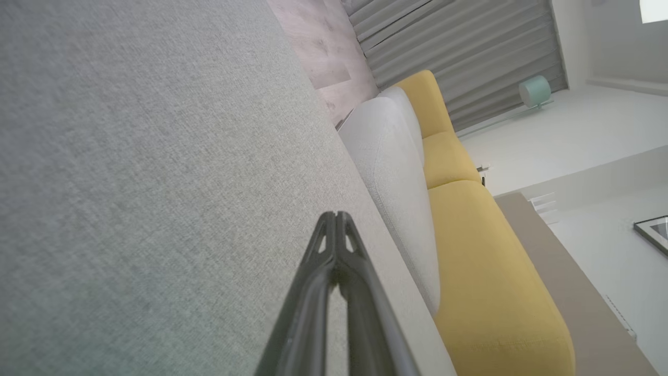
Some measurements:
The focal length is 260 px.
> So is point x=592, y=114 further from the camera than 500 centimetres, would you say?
No
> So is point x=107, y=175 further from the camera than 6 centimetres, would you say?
Yes
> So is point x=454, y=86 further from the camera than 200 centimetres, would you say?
Yes
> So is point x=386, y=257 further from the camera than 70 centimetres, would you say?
No
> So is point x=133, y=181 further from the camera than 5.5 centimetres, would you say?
Yes
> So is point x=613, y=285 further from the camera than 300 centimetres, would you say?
No
